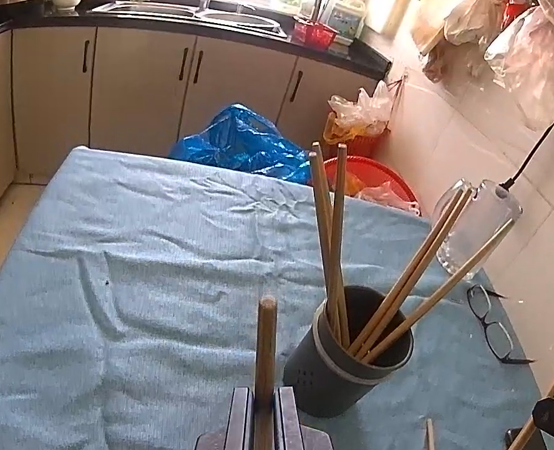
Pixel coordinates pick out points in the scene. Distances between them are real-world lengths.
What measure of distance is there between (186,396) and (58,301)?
156mm

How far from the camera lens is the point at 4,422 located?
8.36 inches

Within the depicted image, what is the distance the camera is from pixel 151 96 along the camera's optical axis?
1.340 meters

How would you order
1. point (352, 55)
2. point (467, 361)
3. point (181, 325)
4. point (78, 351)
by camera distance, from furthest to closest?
point (352, 55)
point (467, 361)
point (181, 325)
point (78, 351)

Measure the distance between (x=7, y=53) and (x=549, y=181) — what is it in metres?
1.677

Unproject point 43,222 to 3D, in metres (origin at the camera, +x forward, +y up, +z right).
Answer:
(0.390, 0.014, -0.270)

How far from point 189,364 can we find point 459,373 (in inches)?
12.63

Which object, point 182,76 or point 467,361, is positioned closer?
point 467,361

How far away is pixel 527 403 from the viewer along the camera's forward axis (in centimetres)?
39.9

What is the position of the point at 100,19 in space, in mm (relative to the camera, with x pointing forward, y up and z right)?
(1120, 762, -600)

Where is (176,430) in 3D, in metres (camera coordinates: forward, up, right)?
(0.262, -0.159, -0.079)

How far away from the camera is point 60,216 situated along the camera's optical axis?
40.5cm

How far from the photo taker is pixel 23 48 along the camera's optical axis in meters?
1.104

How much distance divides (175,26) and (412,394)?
1.311 meters

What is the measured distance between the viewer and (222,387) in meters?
0.307

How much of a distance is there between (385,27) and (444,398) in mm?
1420

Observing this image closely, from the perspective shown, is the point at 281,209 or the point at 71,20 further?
the point at 71,20

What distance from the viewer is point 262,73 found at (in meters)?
1.346

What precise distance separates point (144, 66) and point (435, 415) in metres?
1.368

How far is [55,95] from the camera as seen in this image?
126.2 centimetres

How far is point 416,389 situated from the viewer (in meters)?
0.369

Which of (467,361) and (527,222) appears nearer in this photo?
(467,361)

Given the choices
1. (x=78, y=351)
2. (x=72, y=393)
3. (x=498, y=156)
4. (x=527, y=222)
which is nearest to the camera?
(x=72, y=393)
